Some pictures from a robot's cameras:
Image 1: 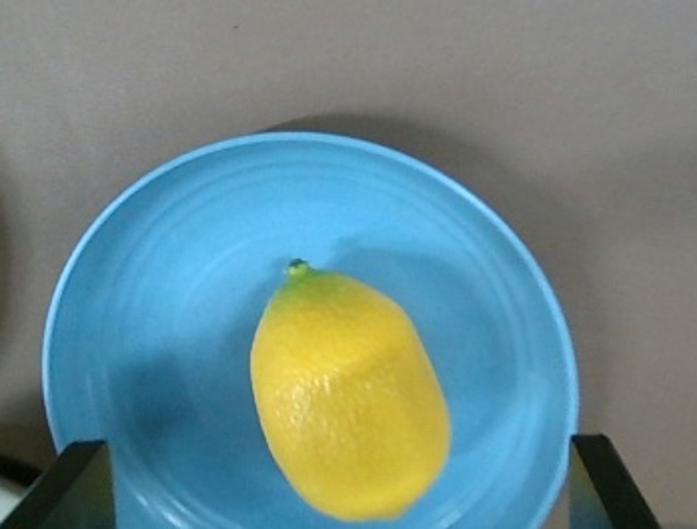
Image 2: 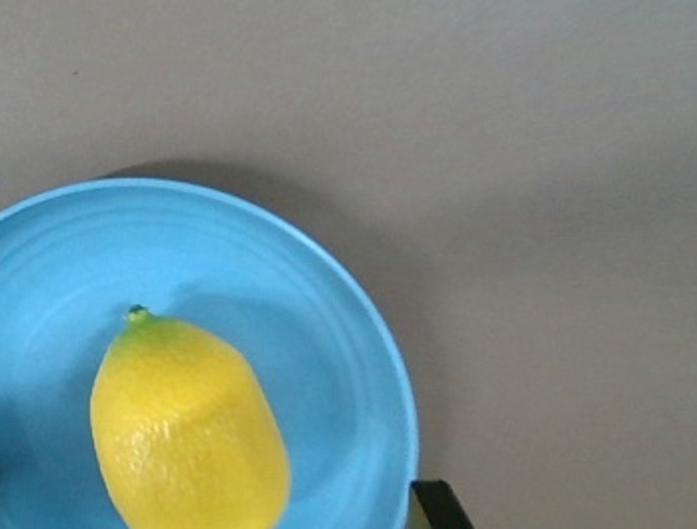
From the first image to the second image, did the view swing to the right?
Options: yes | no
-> yes
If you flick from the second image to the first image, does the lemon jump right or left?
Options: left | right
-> right
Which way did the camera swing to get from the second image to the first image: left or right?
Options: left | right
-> left
